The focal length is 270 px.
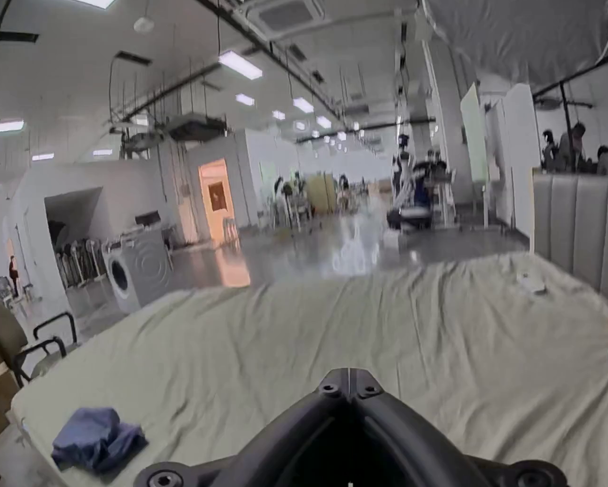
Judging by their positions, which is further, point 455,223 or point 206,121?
point 206,121

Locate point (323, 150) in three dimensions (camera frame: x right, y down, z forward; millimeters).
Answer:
(494, -2671, 7452)

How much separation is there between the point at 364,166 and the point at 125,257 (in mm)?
6487

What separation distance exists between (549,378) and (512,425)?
0.15m

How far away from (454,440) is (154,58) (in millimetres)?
8175

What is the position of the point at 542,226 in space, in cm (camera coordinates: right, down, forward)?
(95.5, -8.7, 78.6)

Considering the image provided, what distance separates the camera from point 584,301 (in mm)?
452

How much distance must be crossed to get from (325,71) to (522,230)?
23.949ft

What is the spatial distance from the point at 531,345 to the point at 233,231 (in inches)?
288.62

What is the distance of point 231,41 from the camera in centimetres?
503.5

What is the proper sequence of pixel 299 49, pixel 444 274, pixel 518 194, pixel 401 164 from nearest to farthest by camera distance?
pixel 444 274
pixel 518 194
pixel 401 164
pixel 299 49

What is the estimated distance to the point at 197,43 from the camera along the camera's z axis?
508.6 centimetres

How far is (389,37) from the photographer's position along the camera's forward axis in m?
5.63

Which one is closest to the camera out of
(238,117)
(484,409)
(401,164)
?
(484,409)

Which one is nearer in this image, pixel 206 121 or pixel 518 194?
pixel 518 194

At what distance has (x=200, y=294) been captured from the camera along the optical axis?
135.0 cm

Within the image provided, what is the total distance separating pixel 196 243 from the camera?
24.693 ft

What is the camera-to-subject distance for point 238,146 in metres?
7.35

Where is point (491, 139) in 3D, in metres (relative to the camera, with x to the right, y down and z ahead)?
(2.756, -1.652, 3.181)

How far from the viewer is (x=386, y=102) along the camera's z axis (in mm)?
7080

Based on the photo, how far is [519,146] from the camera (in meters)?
2.23

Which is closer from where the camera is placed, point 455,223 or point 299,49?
point 455,223

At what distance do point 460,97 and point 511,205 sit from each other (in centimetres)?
349.1
